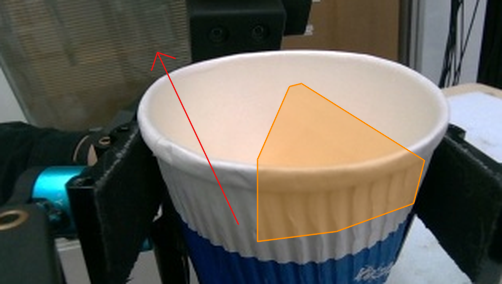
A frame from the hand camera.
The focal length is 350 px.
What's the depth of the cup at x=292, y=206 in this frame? 6.2 cm
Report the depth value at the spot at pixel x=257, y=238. 6.8 cm
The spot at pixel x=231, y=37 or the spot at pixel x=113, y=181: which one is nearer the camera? the spot at pixel x=113, y=181
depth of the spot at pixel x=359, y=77 10.8 cm
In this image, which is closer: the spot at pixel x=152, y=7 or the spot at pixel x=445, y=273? the spot at pixel x=445, y=273
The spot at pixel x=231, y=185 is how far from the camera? 6.2 cm
